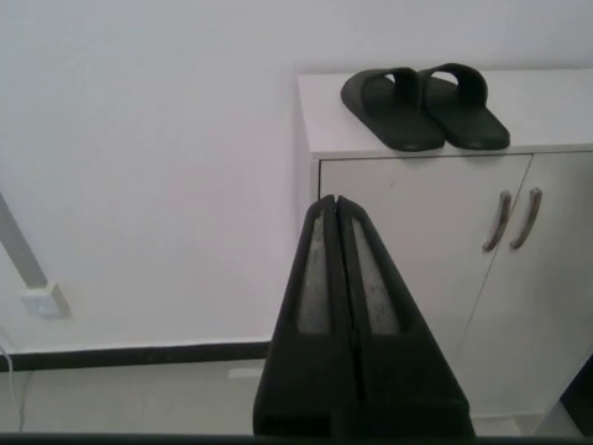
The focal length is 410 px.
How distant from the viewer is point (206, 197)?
1.856 feet

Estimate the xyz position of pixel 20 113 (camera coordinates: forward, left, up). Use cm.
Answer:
(48.6, 33.2, 13.2)

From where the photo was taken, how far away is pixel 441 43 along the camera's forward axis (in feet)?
1.569

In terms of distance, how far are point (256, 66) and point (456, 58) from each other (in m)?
0.244

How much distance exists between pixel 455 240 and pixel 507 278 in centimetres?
9.2

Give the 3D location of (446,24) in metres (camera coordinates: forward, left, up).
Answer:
(0.467, -0.175, 0.232)

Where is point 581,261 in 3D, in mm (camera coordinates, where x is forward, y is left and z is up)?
(409, -296, -40)

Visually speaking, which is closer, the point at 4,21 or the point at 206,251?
the point at 4,21

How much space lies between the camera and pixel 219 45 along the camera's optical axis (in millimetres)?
460

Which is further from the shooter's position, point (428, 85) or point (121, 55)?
point (121, 55)

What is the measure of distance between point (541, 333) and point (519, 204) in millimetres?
213

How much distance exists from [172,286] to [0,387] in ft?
1.293

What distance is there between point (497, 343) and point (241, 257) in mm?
373

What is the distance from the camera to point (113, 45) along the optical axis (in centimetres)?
45.2

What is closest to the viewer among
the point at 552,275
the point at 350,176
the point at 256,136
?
the point at 350,176

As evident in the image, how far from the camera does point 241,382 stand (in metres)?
0.737

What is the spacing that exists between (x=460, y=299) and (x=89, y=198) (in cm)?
49.2

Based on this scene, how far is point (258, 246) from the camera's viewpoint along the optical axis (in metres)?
0.619

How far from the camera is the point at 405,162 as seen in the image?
323mm

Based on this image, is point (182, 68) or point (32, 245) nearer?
point (182, 68)

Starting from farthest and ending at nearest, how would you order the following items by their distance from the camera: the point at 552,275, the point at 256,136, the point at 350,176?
the point at 256,136 → the point at 552,275 → the point at 350,176

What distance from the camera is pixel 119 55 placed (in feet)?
1.501

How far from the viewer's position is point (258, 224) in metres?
0.595
